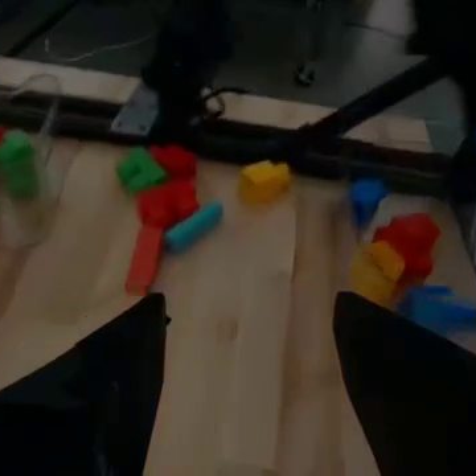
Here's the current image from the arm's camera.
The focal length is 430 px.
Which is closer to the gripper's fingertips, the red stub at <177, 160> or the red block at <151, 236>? the red block
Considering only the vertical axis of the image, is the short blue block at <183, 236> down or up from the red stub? down
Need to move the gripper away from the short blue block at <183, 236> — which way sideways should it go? right
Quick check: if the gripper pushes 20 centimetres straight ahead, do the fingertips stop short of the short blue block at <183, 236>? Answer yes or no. yes
